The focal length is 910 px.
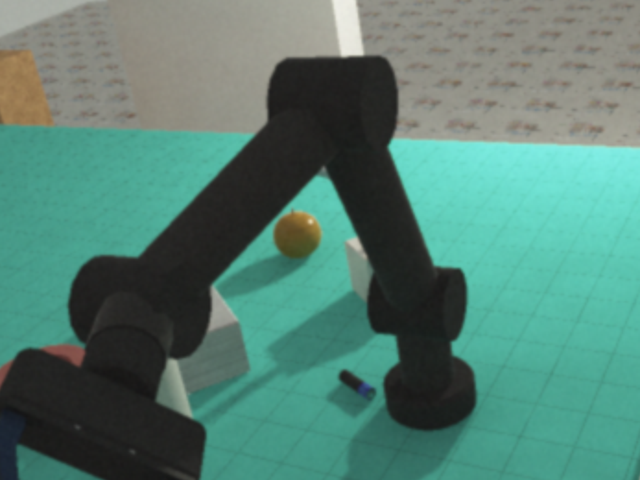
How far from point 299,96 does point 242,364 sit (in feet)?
1.467

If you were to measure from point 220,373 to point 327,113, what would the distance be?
1.493ft

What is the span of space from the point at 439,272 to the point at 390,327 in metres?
0.071

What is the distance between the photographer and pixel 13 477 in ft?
1.542

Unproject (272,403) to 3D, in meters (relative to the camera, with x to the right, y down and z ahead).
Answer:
(-0.051, 0.175, 0.977)

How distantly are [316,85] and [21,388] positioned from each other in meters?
0.292

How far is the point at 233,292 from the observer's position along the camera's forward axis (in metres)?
1.212

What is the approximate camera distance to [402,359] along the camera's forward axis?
0.887m

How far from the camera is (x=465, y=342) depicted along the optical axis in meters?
1.018

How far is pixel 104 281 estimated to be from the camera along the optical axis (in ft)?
2.136

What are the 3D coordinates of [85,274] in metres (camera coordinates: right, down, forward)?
(-0.169, 0.025, 0.662)

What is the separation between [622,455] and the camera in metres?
0.817

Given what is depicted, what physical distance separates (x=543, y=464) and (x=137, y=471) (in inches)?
17.15

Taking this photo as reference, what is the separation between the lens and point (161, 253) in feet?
2.143

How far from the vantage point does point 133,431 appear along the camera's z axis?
53.7cm

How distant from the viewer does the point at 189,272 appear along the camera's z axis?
25.67 inches

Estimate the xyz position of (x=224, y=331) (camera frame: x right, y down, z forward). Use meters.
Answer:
(-0.105, 0.100, 1.006)
